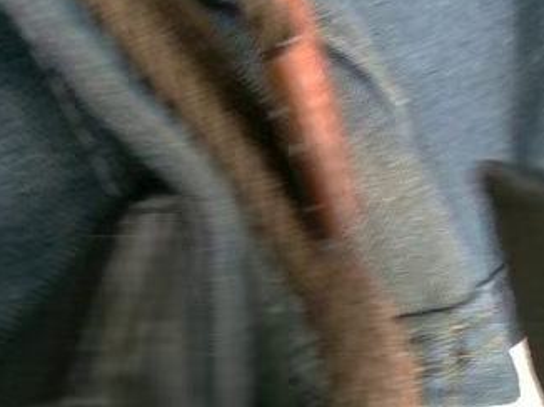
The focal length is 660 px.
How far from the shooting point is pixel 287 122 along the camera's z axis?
3.62 inches

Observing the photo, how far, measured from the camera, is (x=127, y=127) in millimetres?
92

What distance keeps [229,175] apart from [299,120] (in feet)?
0.042

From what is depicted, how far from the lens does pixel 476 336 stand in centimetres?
16.3

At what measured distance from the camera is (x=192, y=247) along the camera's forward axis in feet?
0.299

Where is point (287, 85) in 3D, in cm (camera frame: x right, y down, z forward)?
(0.2, -1.6, 9.0)

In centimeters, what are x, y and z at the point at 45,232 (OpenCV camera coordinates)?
(-3.3, 0.4, 9.7)

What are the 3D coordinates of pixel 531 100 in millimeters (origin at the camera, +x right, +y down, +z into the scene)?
(93, -37, 233)

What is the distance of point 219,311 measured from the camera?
9.7cm

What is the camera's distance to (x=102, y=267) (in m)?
0.076

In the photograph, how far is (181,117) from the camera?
9.2 centimetres

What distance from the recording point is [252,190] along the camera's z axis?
9.5 centimetres

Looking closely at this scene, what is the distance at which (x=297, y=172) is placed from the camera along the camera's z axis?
0.095 m

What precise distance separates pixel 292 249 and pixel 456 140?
12.6 cm

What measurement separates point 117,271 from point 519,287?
0.178ft
